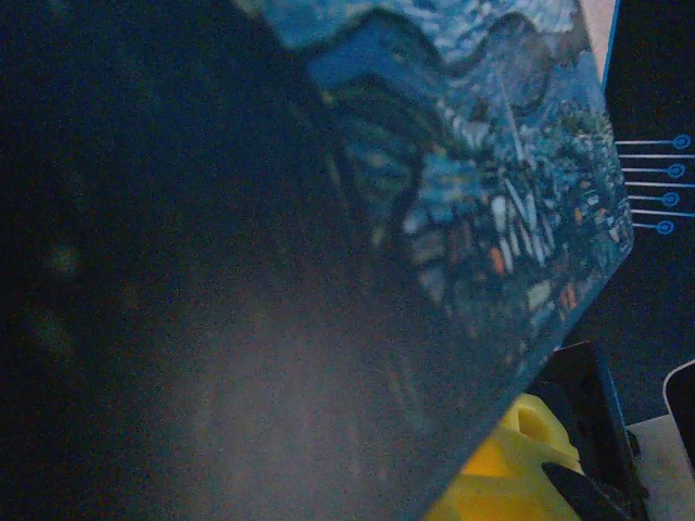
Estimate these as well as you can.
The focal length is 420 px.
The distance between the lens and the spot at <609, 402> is 0.14 meters.
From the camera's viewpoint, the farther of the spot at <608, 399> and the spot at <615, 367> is the spot at <615, 367>.
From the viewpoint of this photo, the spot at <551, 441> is 0.12 meters away.
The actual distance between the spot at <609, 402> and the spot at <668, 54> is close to 0.61 meters.
